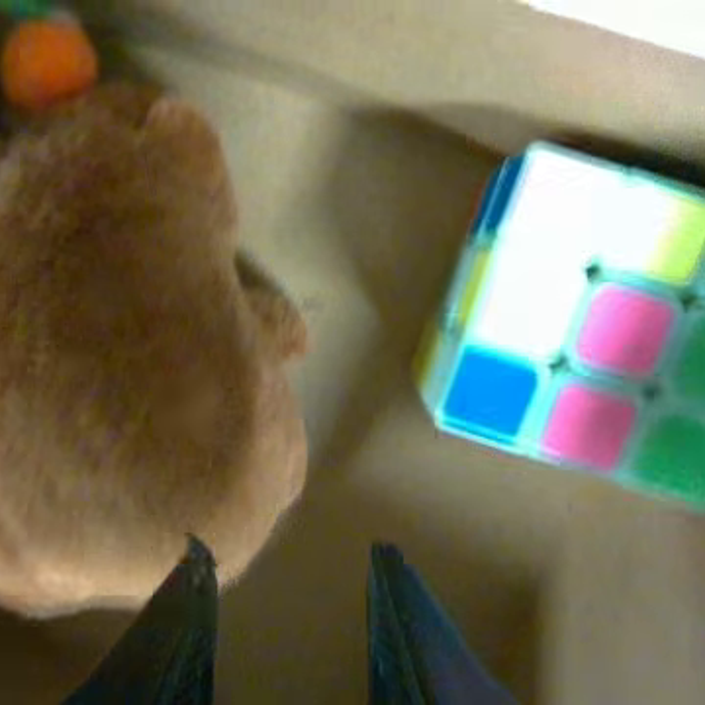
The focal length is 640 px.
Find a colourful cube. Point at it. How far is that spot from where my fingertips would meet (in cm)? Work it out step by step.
Where the fingertips would meet: at (271, 583), depth ~ 9.5 cm
Colourful cube: at (606, 335), depth ~ 12.2 cm
Ahead = object depth - fingertip depth = 12.2 - 9.5 = 2.7 cm
Right of the fingertips ~ 6.5 cm
Down from the fingertips ~ -3.8 cm
Distance = sqrt(ahead**2 + right**2 + down**2) = sqrt(2.7**2 + 6.5**2 + (-3.8)**2) = 8.0 cm
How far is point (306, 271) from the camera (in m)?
0.182
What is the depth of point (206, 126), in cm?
13.2
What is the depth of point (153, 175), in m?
0.122
